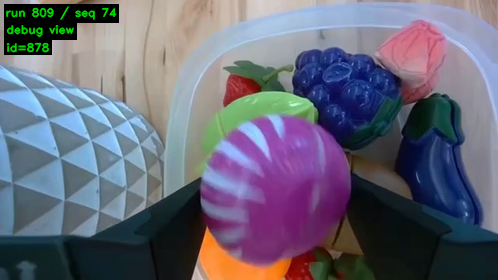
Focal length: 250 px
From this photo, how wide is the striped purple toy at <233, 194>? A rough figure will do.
5 cm

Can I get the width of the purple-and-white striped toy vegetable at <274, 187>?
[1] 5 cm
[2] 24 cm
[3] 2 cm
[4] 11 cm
[1]

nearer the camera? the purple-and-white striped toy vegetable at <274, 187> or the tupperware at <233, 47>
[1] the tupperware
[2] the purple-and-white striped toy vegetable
[2]

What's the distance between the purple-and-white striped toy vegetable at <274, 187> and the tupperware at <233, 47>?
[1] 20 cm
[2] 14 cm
[2]

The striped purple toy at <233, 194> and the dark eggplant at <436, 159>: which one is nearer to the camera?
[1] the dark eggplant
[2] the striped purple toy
[2]

